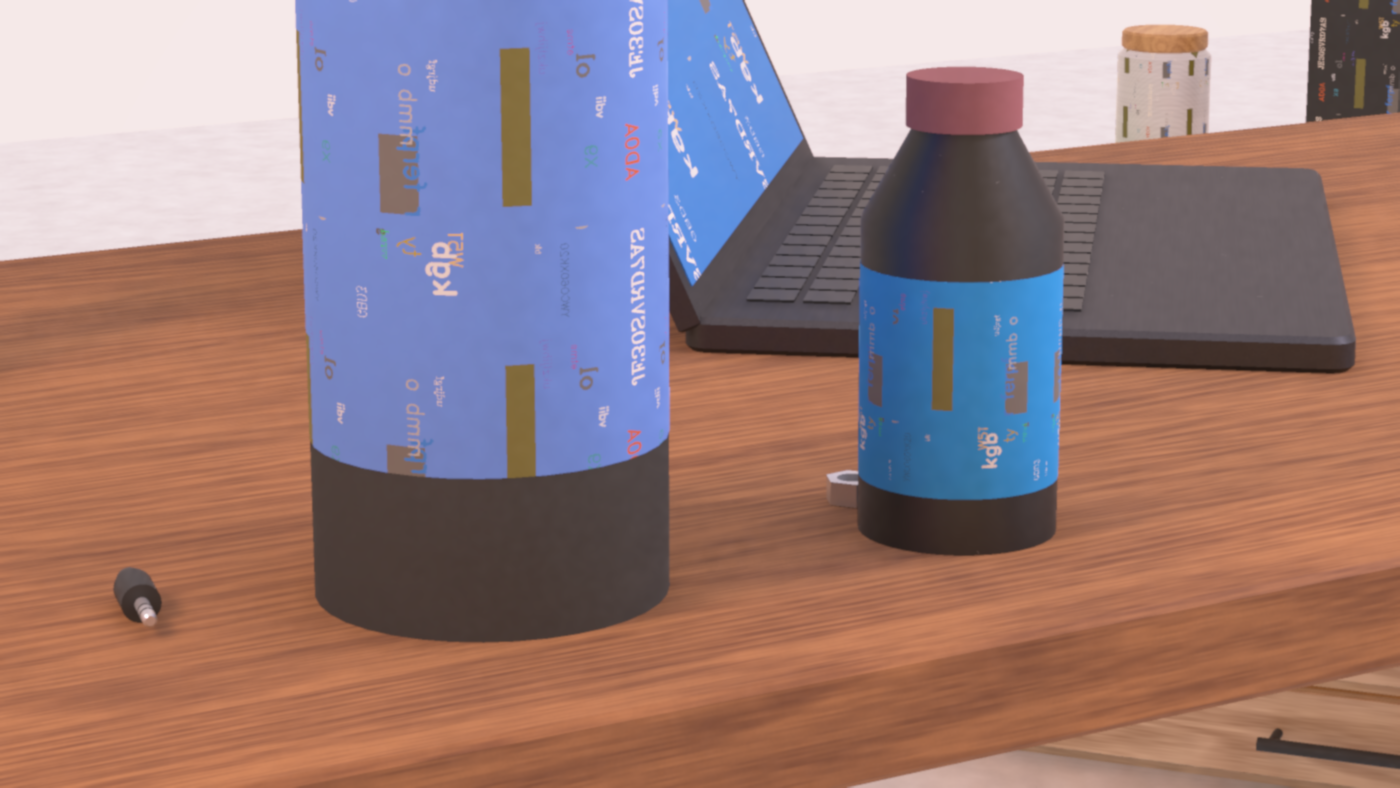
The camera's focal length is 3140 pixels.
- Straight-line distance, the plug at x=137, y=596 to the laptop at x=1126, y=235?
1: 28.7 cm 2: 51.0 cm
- 2
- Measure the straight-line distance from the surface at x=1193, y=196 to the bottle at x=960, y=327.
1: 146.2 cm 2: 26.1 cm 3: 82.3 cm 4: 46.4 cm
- 4
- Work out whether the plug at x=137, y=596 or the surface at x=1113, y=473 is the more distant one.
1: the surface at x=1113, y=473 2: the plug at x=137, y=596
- 1
